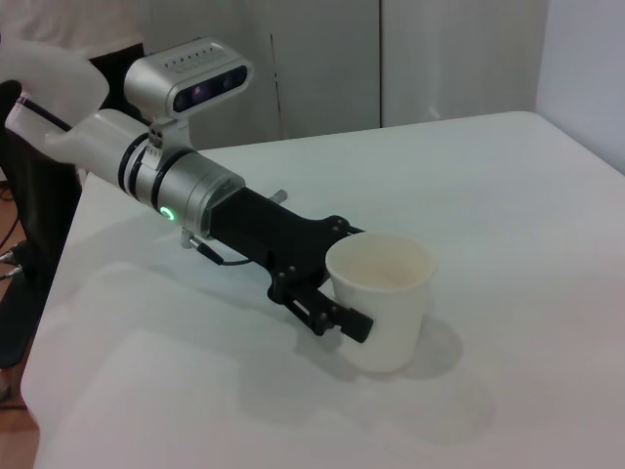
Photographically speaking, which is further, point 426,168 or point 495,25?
point 495,25

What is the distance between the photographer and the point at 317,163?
72.0 cm

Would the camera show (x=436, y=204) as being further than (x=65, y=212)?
No

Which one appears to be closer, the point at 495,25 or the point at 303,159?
the point at 303,159

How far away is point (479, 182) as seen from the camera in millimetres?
670

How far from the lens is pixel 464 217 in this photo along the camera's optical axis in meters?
0.610

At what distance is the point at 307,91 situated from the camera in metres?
1.730

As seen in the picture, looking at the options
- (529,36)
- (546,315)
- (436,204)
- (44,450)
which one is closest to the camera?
(44,450)

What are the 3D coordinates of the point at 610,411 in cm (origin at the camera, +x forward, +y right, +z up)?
(40.4, 19.7, -11.9)

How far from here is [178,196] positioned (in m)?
0.435

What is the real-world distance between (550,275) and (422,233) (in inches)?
4.90

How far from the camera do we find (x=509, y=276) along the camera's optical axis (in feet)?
1.731

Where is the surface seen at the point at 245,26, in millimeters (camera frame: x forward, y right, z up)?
(1596, -197, 561)

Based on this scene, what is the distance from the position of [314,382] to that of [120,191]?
1.207 feet

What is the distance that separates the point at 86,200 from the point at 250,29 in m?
1.077

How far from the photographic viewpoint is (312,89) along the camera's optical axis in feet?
5.681

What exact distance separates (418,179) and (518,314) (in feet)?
0.782

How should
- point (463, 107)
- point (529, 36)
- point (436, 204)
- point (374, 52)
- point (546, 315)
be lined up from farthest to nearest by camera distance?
point (374, 52) → point (463, 107) → point (529, 36) → point (436, 204) → point (546, 315)

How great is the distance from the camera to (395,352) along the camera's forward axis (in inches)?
16.83

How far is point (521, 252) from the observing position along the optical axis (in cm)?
55.7

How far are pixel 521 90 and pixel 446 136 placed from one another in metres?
0.201

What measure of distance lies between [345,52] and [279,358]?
138.3cm

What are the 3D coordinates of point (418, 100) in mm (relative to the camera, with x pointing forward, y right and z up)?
(1412, 236, 324)
